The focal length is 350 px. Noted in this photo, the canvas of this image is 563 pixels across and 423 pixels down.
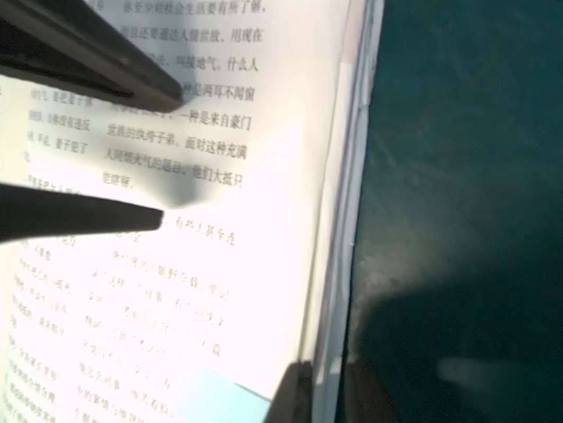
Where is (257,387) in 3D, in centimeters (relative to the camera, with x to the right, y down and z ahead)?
(-0.6, 4.9, 11.2)

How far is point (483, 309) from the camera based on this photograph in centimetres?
8.7

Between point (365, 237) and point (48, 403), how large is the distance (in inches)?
5.98

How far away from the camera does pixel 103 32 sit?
97 millimetres

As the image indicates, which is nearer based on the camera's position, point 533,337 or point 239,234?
point 533,337

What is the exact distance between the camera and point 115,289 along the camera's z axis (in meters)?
0.143

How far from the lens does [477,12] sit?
0.084m

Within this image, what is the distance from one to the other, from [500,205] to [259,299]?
72 mm

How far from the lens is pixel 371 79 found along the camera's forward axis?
3.85 inches

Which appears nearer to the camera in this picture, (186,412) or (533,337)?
(533,337)

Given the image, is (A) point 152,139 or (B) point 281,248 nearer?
(B) point 281,248

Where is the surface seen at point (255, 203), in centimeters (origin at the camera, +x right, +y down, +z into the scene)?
(-0.7, -0.3, 11.0)

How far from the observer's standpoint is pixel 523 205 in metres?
0.080

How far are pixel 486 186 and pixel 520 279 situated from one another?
2.3cm

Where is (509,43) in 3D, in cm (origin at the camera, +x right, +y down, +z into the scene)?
(5.7, -3.9, 8.0)

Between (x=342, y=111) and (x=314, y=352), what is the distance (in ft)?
0.211

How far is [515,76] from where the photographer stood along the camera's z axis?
0.080 metres

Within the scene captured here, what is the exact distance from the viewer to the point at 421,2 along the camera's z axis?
0.299ft

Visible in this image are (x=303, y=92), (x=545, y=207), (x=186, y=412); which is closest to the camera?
(x=545, y=207)

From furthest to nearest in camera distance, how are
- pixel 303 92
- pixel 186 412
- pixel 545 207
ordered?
pixel 186 412, pixel 303 92, pixel 545 207

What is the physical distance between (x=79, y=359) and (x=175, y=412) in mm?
52

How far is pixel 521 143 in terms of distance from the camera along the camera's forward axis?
0.263 feet

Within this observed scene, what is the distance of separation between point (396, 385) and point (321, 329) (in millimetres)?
26
